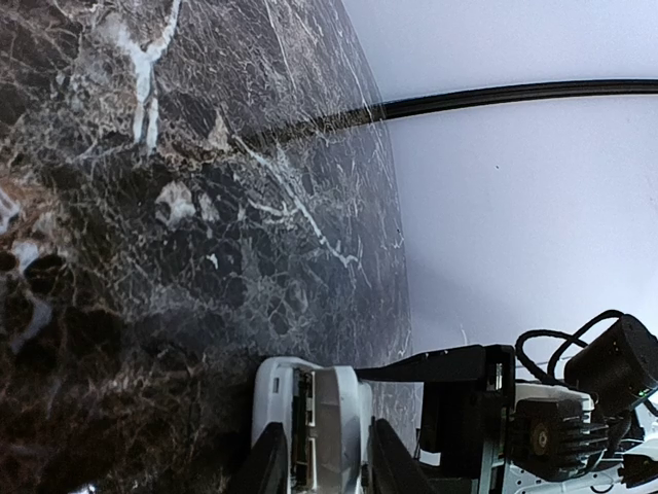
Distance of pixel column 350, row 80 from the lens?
Approx. 36.4 centimeters.
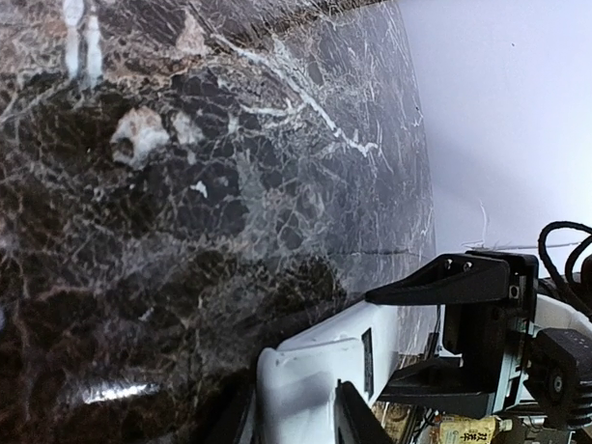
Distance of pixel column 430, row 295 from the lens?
Approx. 16.3 centimeters.
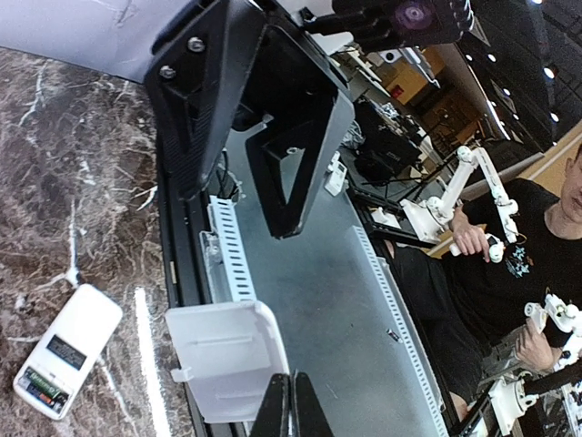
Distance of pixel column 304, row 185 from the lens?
Approx. 14.4 centimeters.
